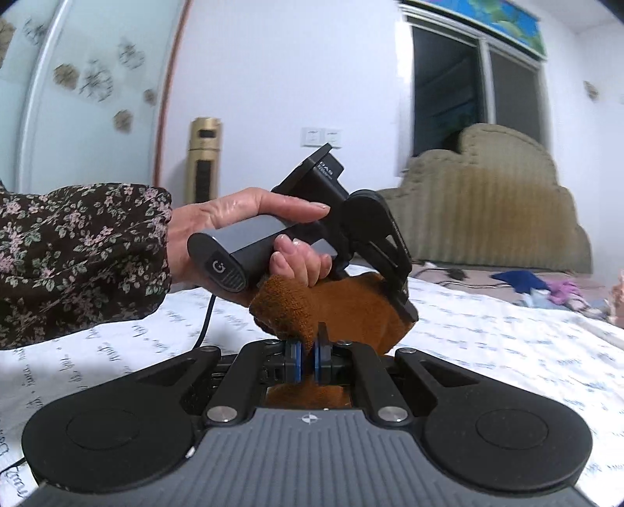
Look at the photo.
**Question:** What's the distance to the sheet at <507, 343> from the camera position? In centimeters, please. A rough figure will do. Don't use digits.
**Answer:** Thirty-nine centimetres.

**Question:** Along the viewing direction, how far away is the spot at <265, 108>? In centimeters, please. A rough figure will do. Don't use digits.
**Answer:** One hundred fourteen centimetres.

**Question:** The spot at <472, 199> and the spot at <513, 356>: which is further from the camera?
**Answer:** The spot at <472, 199>.

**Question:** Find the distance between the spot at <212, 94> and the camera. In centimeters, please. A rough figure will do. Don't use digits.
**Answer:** One hundred nine centimetres.

